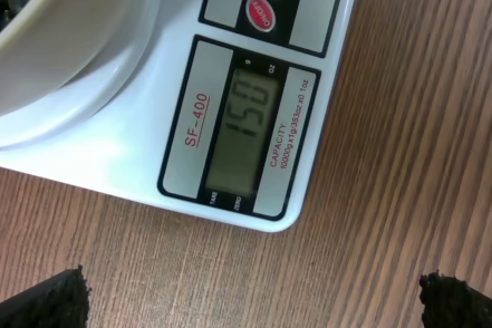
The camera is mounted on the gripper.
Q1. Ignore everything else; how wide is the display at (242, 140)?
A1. 2.1 cm

